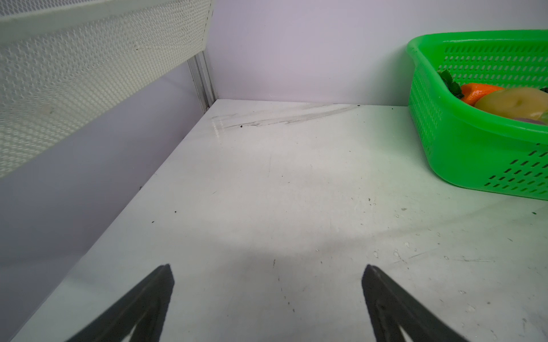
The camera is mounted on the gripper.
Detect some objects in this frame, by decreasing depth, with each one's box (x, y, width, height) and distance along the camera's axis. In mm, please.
orange carrot: [461, 83, 43, 23], 301 mm
white perforated metal panel: [0, 0, 213, 177], 95 mm

